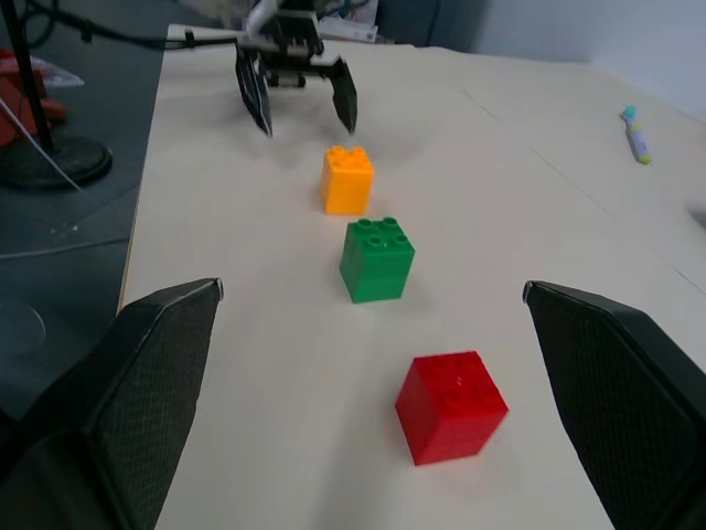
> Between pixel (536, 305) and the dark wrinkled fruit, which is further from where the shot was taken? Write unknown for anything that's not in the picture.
unknown
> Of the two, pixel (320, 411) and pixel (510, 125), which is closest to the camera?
Pixel (320, 411).
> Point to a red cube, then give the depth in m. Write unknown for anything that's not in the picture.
(449, 405), 0.16m
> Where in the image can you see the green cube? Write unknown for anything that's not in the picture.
(376, 256)
